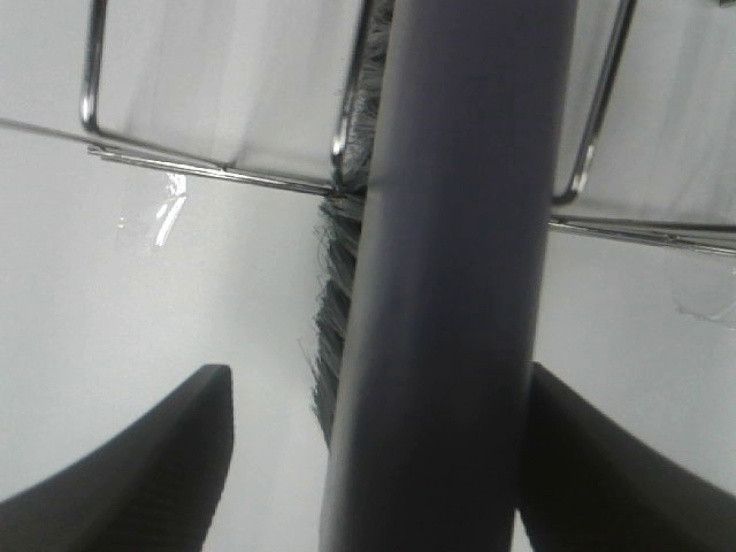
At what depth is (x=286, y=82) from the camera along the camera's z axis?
0.626 feet

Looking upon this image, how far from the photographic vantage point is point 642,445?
0.278ft

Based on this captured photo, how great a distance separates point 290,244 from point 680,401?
0.506 feet

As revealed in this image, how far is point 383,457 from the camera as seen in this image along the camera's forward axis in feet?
0.303

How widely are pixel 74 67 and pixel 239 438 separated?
0.451 ft

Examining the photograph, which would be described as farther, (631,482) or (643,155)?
(643,155)

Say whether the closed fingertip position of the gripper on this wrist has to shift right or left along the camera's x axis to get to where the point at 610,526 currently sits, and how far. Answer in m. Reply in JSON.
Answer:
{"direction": "right", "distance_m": 0.031}

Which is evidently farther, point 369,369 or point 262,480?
point 262,480

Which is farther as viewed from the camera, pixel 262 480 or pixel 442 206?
pixel 262 480

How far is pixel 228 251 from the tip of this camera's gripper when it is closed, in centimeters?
9.8

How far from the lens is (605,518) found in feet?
0.255

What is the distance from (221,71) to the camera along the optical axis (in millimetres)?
189

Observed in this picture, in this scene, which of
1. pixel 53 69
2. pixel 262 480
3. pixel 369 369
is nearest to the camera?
pixel 369 369

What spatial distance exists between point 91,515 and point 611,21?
0.649 ft

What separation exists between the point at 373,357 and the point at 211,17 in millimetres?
140

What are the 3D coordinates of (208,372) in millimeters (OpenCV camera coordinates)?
(-30, 22, 109)

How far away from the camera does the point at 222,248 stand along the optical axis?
0.198 metres

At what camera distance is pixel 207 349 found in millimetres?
204

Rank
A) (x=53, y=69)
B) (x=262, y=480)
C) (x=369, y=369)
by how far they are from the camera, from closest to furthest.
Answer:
(x=369, y=369) < (x=53, y=69) < (x=262, y=480)

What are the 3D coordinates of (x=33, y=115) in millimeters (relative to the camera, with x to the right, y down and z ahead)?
(-108, -45, 188)

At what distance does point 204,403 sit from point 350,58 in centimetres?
13.0

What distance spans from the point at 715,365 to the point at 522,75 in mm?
172

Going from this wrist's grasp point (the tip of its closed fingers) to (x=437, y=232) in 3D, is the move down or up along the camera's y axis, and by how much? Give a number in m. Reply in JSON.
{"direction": "up", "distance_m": 0.035}

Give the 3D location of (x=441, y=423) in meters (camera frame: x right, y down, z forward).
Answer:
(0.011, 0.026, 0.090)

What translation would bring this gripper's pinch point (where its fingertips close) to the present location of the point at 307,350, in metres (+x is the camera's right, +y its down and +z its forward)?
(-0.022, 0.002, 0.085)

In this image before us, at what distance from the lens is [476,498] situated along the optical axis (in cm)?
9.1

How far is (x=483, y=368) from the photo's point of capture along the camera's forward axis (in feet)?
0.300
